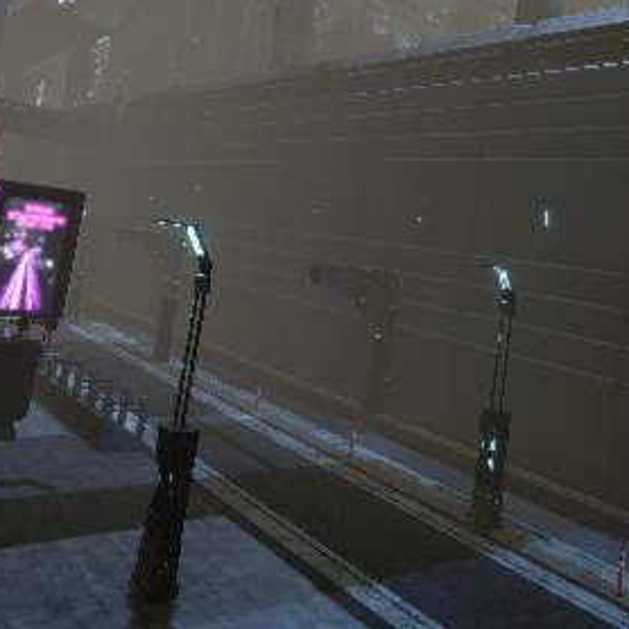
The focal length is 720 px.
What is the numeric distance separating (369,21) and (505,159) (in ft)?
129

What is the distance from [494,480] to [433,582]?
3295 millimetres

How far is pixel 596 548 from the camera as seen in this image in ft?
53.5

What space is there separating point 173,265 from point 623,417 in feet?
88.7

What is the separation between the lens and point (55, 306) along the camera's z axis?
63.2ft

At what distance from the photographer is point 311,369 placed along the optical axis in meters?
30.8

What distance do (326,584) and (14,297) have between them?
34.1ft

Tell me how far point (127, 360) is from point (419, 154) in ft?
46.3

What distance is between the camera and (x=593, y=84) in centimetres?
1960

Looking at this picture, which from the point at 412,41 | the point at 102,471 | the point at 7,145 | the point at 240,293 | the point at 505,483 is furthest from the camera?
the point at 7,145

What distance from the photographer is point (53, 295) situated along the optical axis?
63.1 ft

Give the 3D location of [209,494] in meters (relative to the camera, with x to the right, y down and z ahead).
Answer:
(-2.13, 3.65, 17.08)

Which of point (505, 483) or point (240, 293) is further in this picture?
point (240, 293)

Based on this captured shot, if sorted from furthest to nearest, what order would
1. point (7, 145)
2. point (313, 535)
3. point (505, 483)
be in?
point (7, 145)
point (505, 483)
point (313, 535)

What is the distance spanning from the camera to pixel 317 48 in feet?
180

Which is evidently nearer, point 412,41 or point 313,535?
point 313,535

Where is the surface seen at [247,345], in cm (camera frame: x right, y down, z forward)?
(-289, 113, 3494)

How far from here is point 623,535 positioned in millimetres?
17276

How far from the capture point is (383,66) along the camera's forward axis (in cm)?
2842

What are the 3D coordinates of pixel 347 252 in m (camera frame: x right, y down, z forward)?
(1.37, -2.57, 28.88)

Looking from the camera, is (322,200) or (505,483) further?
(322,200)

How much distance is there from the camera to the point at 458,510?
17667 millimetres

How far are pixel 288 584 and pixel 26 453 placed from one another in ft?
26.4
